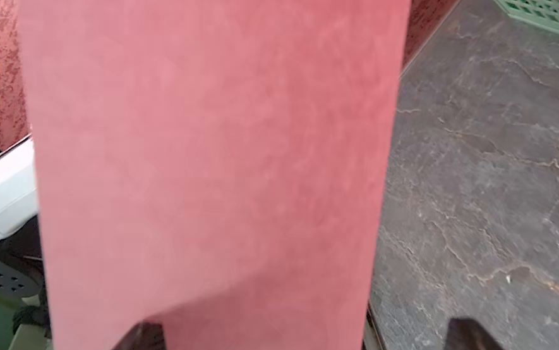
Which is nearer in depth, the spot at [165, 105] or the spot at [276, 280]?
The spot at [165, 105]
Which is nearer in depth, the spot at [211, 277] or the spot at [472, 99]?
The spot at [211, 277]
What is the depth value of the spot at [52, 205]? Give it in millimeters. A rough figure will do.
Approximately 85mm
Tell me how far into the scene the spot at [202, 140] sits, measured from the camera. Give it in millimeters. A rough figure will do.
Approximately 82mm
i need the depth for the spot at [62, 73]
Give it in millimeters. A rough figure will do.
Approximately 73mm
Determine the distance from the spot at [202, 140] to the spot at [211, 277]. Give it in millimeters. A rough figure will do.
Approximately 30mm
